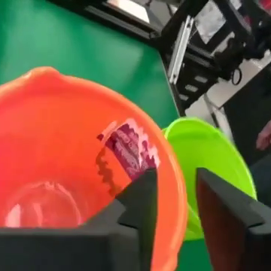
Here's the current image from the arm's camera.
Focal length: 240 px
Measured from the fingertips, the red-and-white candy packet seen at [128, 147] is 144 millimeters away.
